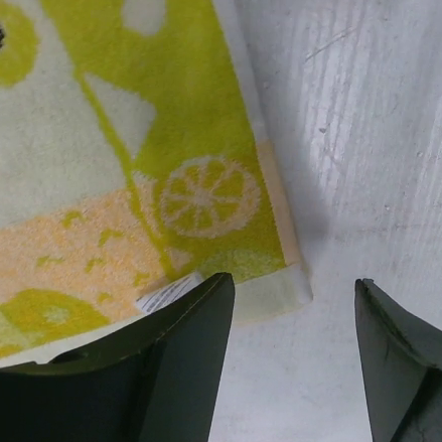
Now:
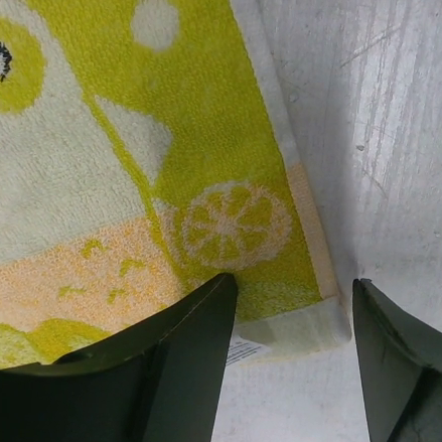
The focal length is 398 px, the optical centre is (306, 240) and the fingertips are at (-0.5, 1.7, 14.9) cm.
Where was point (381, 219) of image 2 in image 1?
[340, 194]
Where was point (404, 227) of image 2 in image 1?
[359, 200]
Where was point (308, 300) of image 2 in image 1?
[274, 266]
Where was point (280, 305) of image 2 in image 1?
[248, 271]
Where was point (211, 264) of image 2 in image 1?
[186, 233]
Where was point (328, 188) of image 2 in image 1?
[295, 165]
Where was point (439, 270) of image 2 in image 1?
[389, 239]
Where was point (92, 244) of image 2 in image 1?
[72, 215]
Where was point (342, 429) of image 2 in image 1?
[305, 391]
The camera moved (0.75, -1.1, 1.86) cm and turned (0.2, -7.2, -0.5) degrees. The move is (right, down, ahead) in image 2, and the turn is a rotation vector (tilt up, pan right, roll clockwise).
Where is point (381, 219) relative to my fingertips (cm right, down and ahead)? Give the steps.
Match in image 1: (340, 194)
Lens distortion: small
Corrected for the turn = (340, 194) rotated by (-0.2, 7.2, 0.5) degrees = (392, 195)
Shift in y = 195 - 219 = -24 px
Pixels from centre = 195 - 240 = -45 px
Depth = (focal length * move down - pixels from centre * move ahead) / shift = (398 * (-1.1) - (-45) * 1.86) / (-24) = (-437.8 - (-83.7)) / (-24) = -354.1 / (-24) = 14.8 cm
Right of the camera = (x - centre x) * depth / focal length = (381 - 306) * 14.8 / 398 = 2.8 cm
Down from the camera = (y - centre y) * depth / focal length = (219 - 240) * 14.8 / 398 = -0.8 cm
Offset = (right, down, depth) - fingertips = (2.8, -0.8, 14.8) - (-0.5, 1.7, 14.9) = (3.3, -2.5, -0.1) cm
Between the fingers? no
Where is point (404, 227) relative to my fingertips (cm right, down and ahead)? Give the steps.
Match in image 1: (359, 200)
Lens distortion: small
Corrected for the turn = (359, 200) rotated by (-0.2, 7.2, 0.5) degrees = (411, 201)
Shift in y = 201 - 227 = -26 px
Pixels from centre = 201 - 240 = -39 px
Depth = (focal length * move down - pixels from centre * move ahead) / shift = (398 * (-1.1) - (-39) * 1.86) / (-26) = (-437.8 - (-72.54)) / (-26) = -365.26 / (-26) = 14.0 cm
Right of the camera = (x - centre x) * depth / focal length = (404 - 306) * 14.0 / 398 = 3.4 cm
Down from the camera = (y - centre y) * depth / focal length = (227 - 240) * 14.0 / 398 = -0.5 cm
Offset = (right, down, depth) - fingertips = (3.4, -0.5, 14.0) - (-0.5, 1.7, 14.9) = (3.9, -2.2, -0.9) cm
Between the fingers? no
